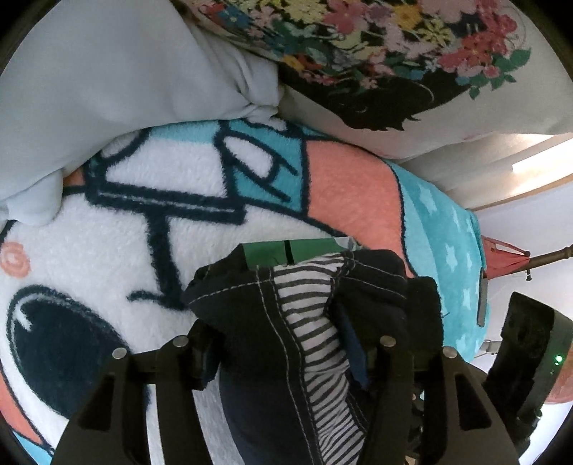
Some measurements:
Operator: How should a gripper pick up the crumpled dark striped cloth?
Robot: Pinch a raised fold and lift slowly.
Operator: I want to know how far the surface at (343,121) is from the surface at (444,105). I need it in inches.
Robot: about 3.0 inches
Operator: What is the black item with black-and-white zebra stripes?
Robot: It is a crumpled piece of cloth, possibly a garment.
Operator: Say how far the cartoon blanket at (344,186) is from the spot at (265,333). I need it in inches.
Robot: about 5.5 inches
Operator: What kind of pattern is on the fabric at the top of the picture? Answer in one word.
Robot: Floral
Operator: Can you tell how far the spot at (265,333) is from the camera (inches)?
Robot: about 3.4 inches
